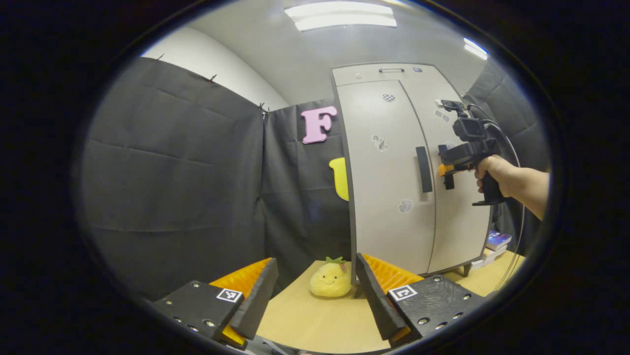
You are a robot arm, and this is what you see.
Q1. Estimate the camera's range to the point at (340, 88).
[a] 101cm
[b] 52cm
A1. [b] 52cm

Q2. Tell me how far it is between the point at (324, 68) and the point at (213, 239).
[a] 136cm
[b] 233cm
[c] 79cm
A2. [b] 233cm

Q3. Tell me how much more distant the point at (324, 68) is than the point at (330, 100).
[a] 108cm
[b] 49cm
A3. [b] 49cm

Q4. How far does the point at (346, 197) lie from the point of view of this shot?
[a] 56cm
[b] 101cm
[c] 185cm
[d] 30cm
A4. [b] 101cm

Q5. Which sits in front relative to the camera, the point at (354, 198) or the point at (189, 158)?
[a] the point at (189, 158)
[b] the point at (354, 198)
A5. [b] the point at (354, 198)

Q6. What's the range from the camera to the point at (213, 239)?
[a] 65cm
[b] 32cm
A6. [a] 65cm

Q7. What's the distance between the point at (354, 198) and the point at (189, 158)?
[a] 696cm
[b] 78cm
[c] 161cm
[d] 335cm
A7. [b] 78cm

